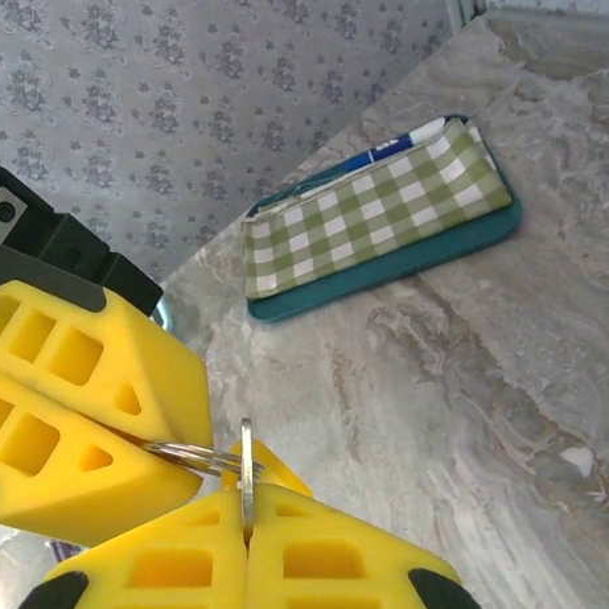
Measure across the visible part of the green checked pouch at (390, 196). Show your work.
Real span ~ 30.2 cm
Edge pixels: (245, 255), (490, 157)
Span in the image = sqrt((490 - 245)**2 + (255 - 157)**2) = 264 px
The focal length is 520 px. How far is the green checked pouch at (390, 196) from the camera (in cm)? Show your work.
Depth = focal length * real span / span in the image = 520 * 30.2 / 264 = 59.5 cm
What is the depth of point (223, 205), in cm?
80.5
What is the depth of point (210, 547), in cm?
7.0
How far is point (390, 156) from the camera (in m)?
0.642
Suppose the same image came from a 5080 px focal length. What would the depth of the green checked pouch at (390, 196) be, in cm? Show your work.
Depth = focal length * real span / span in the image = 5080 * 30.2 / 264 = 581.1 cm
